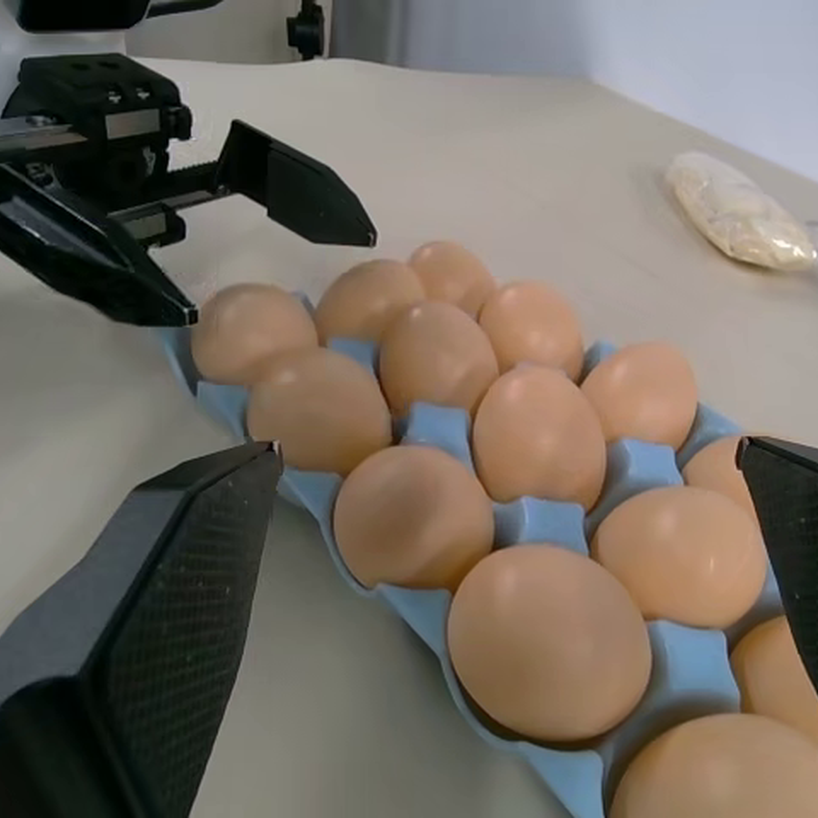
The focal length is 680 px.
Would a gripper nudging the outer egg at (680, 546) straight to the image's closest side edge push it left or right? right
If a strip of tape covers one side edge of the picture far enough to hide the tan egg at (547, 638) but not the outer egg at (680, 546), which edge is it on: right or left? left
